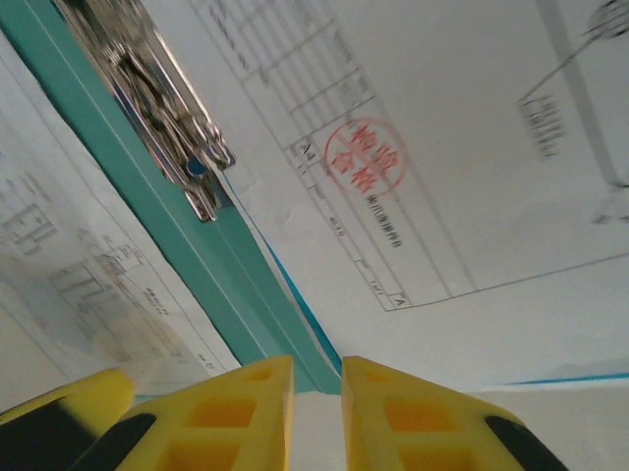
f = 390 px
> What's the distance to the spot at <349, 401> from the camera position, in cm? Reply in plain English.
Measured from the camera, the spot at <349, 401> is 7.8 cm away.
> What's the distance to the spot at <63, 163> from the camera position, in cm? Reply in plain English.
Measured from the camera, the spot at <63, 163> is 17.8 cm away.
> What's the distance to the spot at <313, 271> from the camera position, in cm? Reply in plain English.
Measured from the camera, the spot at <313, 271> is 15.4 cm away.
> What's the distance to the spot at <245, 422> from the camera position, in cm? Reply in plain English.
Measured from the camera, the spot at <245, 422> is 7.1 cm away.
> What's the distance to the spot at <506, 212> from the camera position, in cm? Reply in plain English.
Measured from the camera, the spot at <506, 212> is 11.1 cm away.
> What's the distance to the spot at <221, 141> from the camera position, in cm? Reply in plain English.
Measured from the camera, the spot at <221, 141> is 13.8 cm away.
